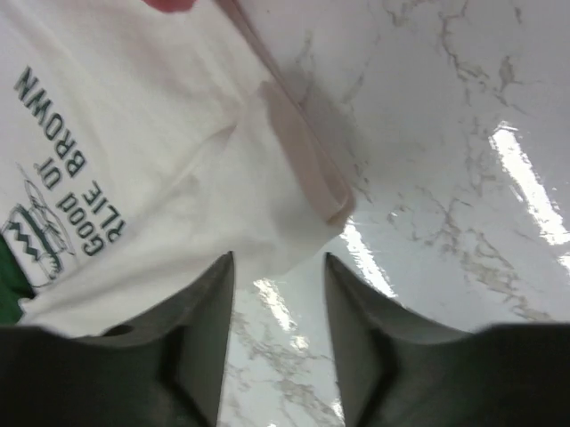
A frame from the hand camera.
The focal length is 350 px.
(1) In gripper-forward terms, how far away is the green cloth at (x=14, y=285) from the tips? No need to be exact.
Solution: Roughly 11 cm ahead of the tips.
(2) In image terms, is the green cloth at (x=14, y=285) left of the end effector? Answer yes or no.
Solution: Yes
